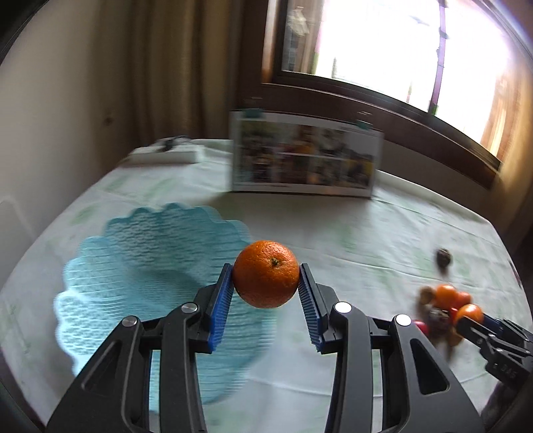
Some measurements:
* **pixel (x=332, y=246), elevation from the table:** 0.0 centimeters.
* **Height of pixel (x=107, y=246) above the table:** 3.9 centimeters.
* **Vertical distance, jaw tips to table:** 8.9 centimeters.
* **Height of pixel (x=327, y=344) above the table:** 12.7 centimeters.
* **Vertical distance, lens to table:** 20.0 centimeters.
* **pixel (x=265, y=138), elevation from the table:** 9.0 centimeters.
